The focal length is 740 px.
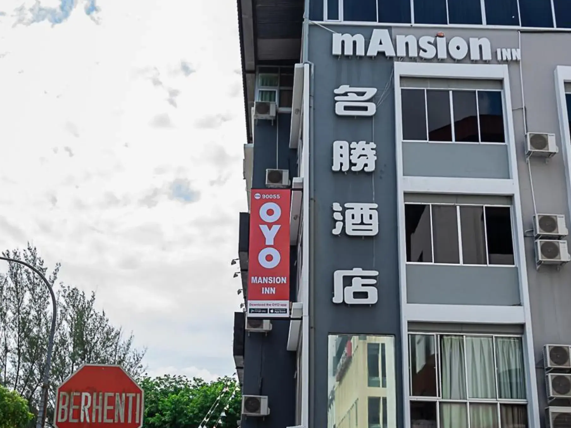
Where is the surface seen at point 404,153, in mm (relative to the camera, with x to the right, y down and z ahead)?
(2736, -1390, 17102)

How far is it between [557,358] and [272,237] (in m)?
6.61

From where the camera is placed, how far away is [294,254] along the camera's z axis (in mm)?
22458

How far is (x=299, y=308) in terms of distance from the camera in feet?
53.5

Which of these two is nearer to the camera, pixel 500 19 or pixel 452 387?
pixel 452 387

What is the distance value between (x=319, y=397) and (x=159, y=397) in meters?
31.4

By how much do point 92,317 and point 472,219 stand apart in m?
32.3

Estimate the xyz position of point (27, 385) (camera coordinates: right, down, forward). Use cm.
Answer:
(-1558, 1032, 4440)

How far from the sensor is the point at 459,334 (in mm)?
15674

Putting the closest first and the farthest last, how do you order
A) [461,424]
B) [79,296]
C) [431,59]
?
[461,424] → [431,59] → [79,296]

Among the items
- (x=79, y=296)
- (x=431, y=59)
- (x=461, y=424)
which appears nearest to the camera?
(x=461, y=424)

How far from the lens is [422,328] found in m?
15.7

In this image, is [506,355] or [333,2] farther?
[333,2]

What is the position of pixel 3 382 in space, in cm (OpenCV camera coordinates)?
(-1697, 1015, 4438)

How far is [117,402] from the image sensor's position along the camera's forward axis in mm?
6239

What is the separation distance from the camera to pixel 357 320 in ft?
52.1

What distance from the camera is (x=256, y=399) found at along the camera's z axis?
20826mm

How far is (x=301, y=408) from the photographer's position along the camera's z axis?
16.2m

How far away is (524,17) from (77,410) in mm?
16012

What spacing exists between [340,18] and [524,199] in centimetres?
634

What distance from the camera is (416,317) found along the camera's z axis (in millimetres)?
15582

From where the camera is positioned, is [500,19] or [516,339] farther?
[500,19]

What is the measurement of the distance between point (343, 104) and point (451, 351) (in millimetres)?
6194
